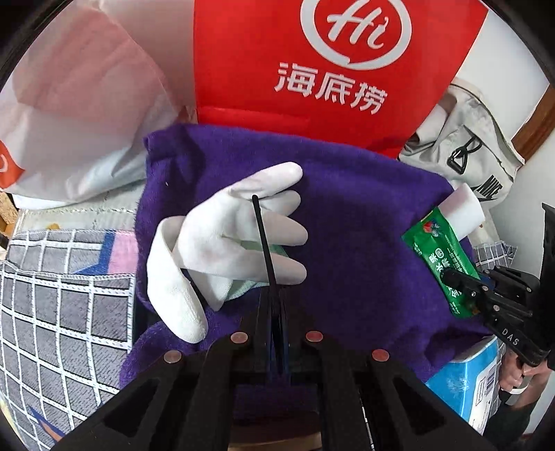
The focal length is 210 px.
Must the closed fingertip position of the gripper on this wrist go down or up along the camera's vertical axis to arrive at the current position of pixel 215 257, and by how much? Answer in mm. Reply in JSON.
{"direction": "up", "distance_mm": 26}

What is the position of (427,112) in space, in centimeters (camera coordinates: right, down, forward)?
(15.4, -12.9, 14.3)

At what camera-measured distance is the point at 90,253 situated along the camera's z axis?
0.425ft

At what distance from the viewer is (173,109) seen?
6.04 inches

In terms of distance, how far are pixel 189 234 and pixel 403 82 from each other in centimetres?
20.4

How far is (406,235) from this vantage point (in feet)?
0.623

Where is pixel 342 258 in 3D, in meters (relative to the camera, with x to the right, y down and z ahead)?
(0.057, 0.015, 0.170)

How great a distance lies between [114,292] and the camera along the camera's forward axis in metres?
0.124

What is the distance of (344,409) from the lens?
4.4cm

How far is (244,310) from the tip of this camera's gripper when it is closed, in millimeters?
23

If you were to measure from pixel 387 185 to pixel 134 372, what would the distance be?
10.80 inches

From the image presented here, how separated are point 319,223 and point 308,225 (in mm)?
11

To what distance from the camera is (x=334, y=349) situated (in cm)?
7.1

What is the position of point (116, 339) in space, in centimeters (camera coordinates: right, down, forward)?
(-11.4, 7.1, 11.0)

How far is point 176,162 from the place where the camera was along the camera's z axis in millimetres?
145

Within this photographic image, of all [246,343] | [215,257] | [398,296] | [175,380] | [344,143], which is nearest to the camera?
[175,380]

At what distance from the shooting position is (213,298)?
0.112 metres

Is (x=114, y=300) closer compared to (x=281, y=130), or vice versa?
(x=114, y=300)

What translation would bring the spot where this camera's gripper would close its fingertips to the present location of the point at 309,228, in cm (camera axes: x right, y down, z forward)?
(3.0, -4.5, 4.5)

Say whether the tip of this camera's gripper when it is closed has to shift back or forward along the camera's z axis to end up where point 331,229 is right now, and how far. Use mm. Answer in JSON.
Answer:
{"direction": "forward", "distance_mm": 49}

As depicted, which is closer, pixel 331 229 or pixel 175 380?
pixel 175 380

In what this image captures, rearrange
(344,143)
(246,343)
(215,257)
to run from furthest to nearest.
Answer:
(344,143) → (215,257) → (246,343)

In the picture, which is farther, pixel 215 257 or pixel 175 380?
pixel 215 257

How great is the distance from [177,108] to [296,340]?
208 mm

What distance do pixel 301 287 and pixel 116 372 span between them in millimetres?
157

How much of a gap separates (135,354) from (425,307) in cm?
23.7

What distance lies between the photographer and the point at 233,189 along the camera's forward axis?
122mm
